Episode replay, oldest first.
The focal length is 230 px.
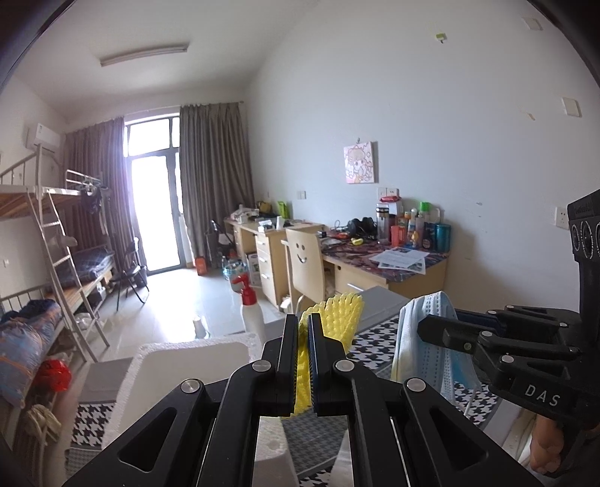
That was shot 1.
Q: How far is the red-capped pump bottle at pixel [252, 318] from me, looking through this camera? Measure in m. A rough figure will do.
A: about 0.4 m
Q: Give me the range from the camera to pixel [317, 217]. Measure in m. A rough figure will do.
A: about 2.2 m
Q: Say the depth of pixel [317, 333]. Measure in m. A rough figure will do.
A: about 0.1 m
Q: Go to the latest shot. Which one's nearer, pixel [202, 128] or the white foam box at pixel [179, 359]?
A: the white foam box at pixel [179, 359]
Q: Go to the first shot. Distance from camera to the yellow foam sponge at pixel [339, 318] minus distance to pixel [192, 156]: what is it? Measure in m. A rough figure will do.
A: about -3.0 m
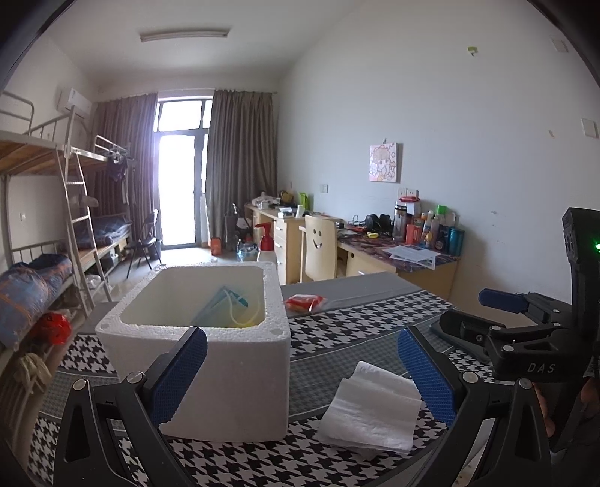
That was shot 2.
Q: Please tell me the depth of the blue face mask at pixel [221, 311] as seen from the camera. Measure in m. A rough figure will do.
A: about 0.3 m
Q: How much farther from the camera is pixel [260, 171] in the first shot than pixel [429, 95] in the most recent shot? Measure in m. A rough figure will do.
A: 2.2 m
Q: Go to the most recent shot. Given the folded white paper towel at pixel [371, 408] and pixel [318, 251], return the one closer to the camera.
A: the folded white paper towel at pixel [371, 408]
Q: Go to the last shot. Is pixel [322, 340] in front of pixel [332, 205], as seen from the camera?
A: yes
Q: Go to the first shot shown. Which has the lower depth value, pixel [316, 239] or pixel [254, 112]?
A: pixel [316, 239]
